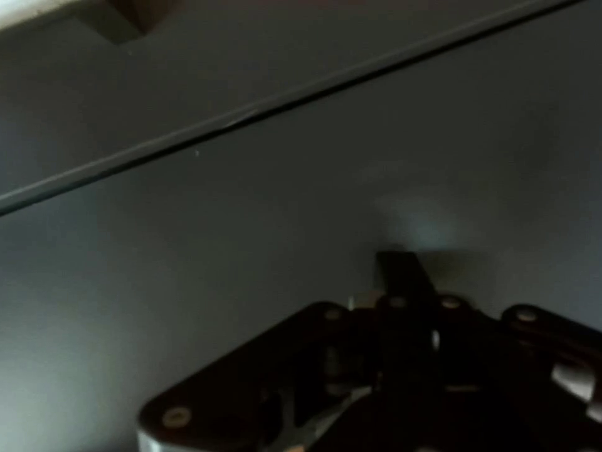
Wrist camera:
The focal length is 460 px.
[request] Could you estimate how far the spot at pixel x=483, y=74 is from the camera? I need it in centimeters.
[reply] It's 17.3 centimeters away.
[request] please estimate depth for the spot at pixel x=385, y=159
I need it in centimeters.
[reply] The depth is 17.7 centimeters.
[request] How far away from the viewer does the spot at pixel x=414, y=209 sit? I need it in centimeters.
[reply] Close to 17.8 centimeters.
